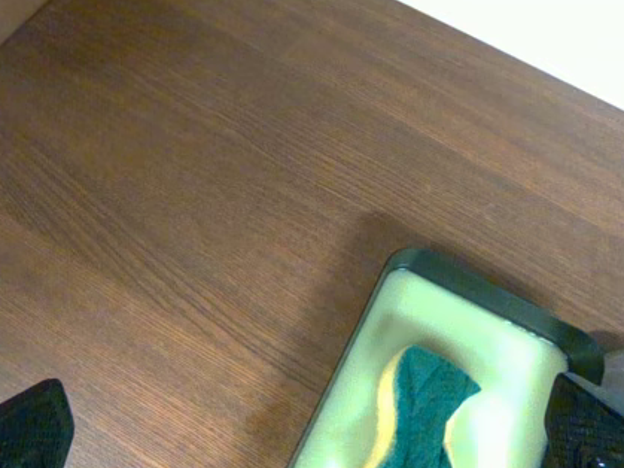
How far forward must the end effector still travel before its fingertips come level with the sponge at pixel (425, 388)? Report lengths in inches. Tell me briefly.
The sponge at pixel (425, 388): 8.2 in.
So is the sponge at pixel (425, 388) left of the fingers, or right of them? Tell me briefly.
Hmm, right.
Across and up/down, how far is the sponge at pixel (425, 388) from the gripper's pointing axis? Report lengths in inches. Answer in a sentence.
It's 3.4 in right and 7.8 in down in the gripper's frame.
